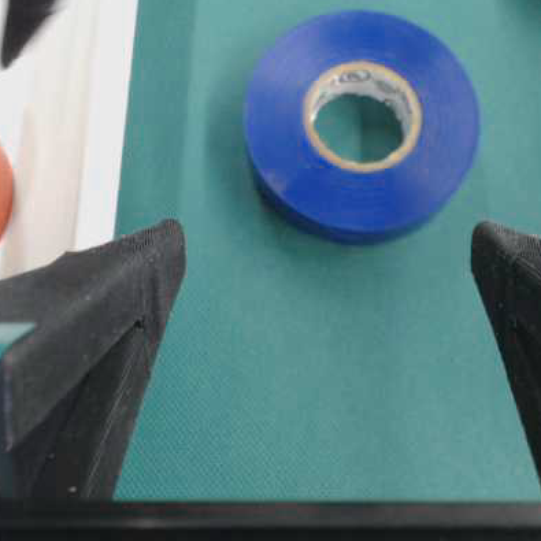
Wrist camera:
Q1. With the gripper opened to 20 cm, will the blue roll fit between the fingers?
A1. Yes.

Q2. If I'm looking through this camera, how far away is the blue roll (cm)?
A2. Relative to the camera, the blue roll sits at a depth of 26.2 cm.

